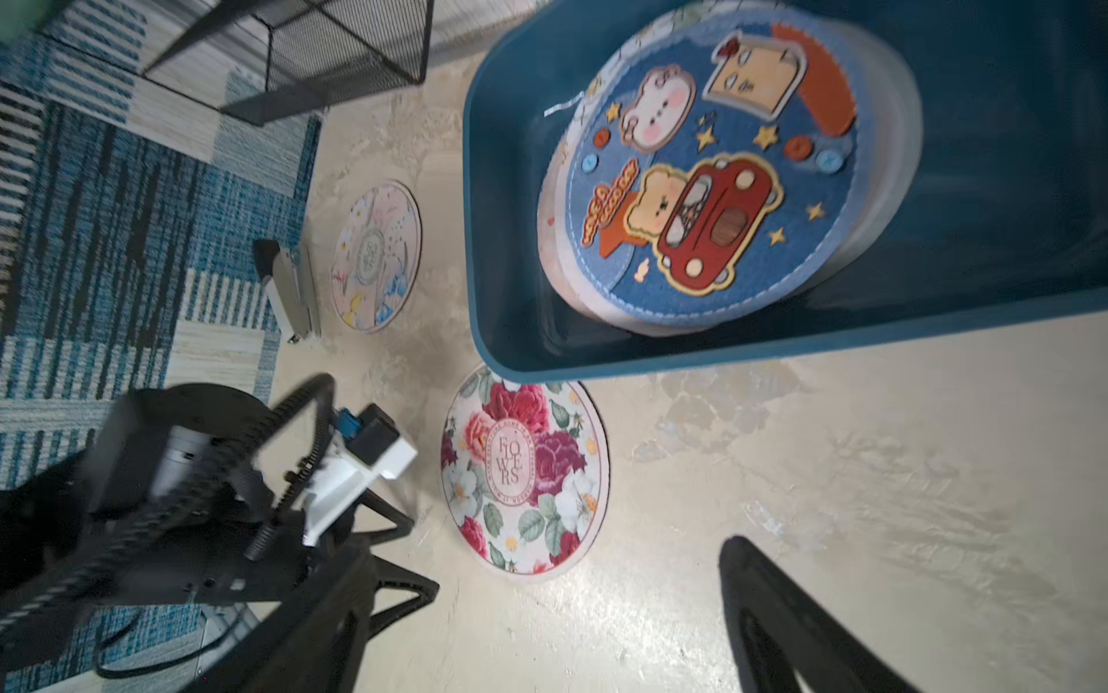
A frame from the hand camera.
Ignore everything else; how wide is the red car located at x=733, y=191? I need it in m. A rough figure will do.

~0.05 m

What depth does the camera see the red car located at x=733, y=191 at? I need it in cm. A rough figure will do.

~23 cm

